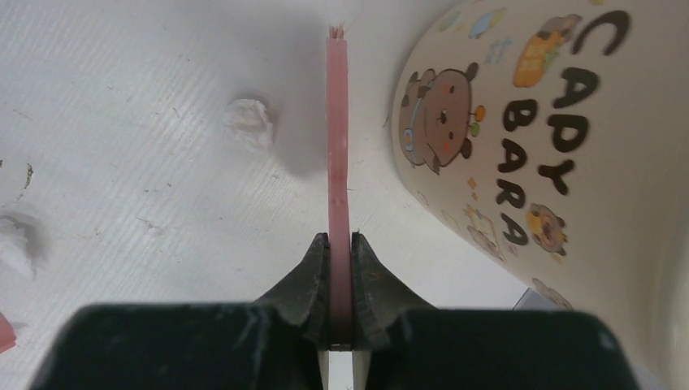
Estimate, in the real 3D scene, the distance from the point at x=425, y=88 to the point at x=256, y=198. Reply in plain English. 15.8 cm
Estimate, in the real 3D scene, the distance from the point at x=599, y=236 to the point at x=480, y=51. Reply in plain English. 11.7 cm
Estimate, in the real 3D scene, the distance from the point at x=571, y=202 to the point at x=139, y=28. Reply in plain English. 27.0 cm
depth of the point at x=256, y=198
Reply in plain English. Maybe 29.2 cm.
What depth would a depth sensor at the camera report for the point at x=599, y=236? Reply in plain English. Depth: 12.4 cm.
Range to the point at x=139, y=28? Reply in plain English. That's 23.3 cm.
Which lies at the greater depth: the point at x=425, y=88 or the point at x=571, y=202? Reply in plain English. The point at x=425, y=88, by depth.
